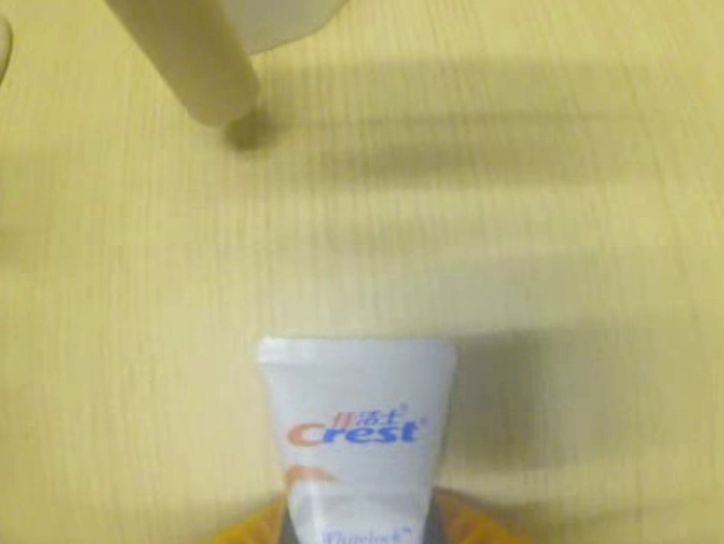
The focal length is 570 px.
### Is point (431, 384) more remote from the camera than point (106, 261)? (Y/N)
N.

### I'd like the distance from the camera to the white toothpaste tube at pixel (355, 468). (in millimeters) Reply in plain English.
About 117 millimeters from the camera.

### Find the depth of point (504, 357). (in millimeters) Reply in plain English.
The camera is 146 millimeters from point (504, 357).

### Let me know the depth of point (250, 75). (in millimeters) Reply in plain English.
Estimated at 138 millimeters.

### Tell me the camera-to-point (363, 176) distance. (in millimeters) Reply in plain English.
About 162 millimeters from the camera.

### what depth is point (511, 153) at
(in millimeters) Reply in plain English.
The depth is 160 millimeters.

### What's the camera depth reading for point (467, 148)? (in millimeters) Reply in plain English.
Close to 161 millimeters.

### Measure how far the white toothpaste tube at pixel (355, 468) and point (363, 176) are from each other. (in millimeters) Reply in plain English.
They're about 93 millimeters apart.

